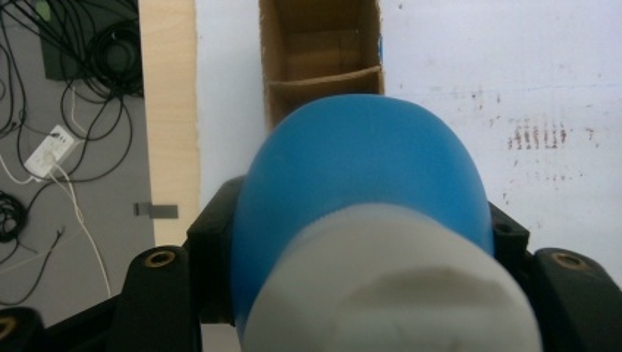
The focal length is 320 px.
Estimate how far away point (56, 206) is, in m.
1.194
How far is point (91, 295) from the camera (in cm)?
121.2
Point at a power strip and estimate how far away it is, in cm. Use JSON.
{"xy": [52, 147], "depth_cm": 117.1}
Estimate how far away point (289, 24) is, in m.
0.387
